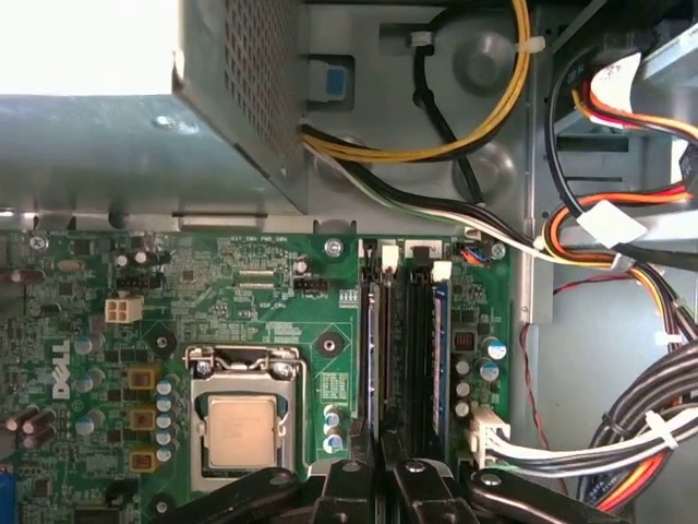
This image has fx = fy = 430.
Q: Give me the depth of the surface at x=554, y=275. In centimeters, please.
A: Roughly 20.4 centimeters from the viewpoint.
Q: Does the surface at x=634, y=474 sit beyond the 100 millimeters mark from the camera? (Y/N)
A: Y
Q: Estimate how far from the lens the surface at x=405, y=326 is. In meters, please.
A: That's 0.184 meters.
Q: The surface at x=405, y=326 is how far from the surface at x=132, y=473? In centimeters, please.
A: Estimated: 14.0 centimeters.
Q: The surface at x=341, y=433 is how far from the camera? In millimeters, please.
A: 188 millimeters or so.
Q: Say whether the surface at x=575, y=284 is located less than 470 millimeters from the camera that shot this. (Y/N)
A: Y
